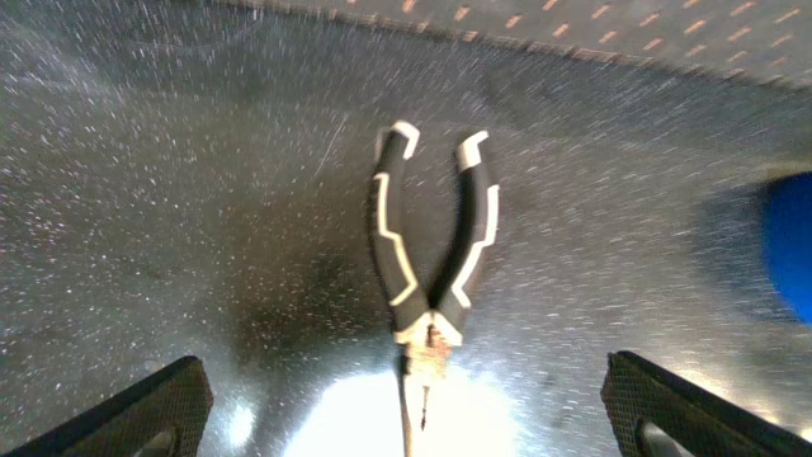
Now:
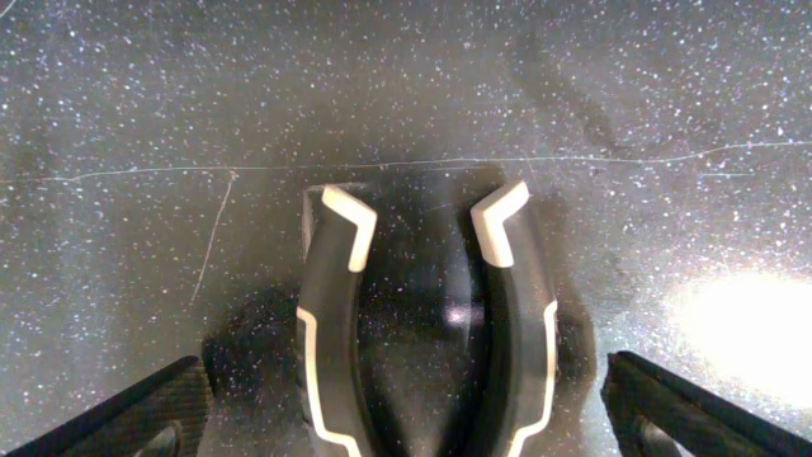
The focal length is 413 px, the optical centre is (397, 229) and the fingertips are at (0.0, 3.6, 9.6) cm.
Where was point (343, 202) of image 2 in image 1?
[405, 126]
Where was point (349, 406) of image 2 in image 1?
[398, 221]
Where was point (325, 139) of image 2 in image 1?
[391, 106]
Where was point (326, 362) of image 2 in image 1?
[390, 197]
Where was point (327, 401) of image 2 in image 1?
[389, 216]
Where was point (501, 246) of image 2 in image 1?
[473, 157]
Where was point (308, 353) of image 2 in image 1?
[381, 191]
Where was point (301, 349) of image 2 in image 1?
[376, 192]
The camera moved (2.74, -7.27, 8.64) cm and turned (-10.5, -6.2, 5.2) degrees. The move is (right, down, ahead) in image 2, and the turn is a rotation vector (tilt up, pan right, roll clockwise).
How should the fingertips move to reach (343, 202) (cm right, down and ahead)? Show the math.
Match in image 1: (405, 126)
Lens distortion: small
Without the rotation = (405, 126) rotated by (10.5, 6.2, -5.2) degrees = (438, 37)
Shift in y = 37 - 202 = -165 px
Pixels from centre = 37 - 229 = -192 px
Depth = (focal length × move down - pixels from centre × move ahead) / shift = (413 × (-7.27) - (-192) × 8.64) / (-165) = (-3002.51 - (-1658.88)) / (-165) = -1343.63 / (-165) = 8.1 cm
Right of the camera = (x - centre x) × depth / focal length = (343 - 397) × 8.1 / 413 = -1.1 cm
Down from the camera = (y - centre y) × depth / focal length = (202 - 229) × 8.1 / 413 = -0.5 cm
Offset = (right, down, depth) - fingertips = (-1.1, -0.5, 8.1) - (0.0, 3.6, 9.6) = (-1.1, -4.1, -1.5) cm
Between the fingers? no
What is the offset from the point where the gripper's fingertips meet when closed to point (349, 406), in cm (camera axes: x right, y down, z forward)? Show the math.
Match in image 1: (398, 221)
Lens distortion: small
Without the rotation = (398, 221) rotated by (10.5, 6.2, -5.2) degrees = (439, 142)
Shift in y = 142 - 406 = -264 px
Pixels from centre = 142 - 229 = -87 px
Depth = (focal length × move down - pixels from centre × move ahead) / shift = (413 × (-7.27) - (-87) × 8.64) / (-264) = (-3002.51 - (-751.68)) / (-264) = -2250.83 / (-264) = 8.5 cm
Right of the camera = (x - centre x) × depth / focal length = (349 - 397) × 8.5 / 413 = -1.0 cm
Down from the camera = (y - centre y) × depth / focal length = (406 - 229) × 8.5 / 413 = 3.6 cm
Offset = (right, down, depth) - fingertips = (-1.0, 3.6, 8.5) - (0.0, 3.6, 9.6) = (-1.0, 0.0, -1.1) cm
Between the fingers? yes
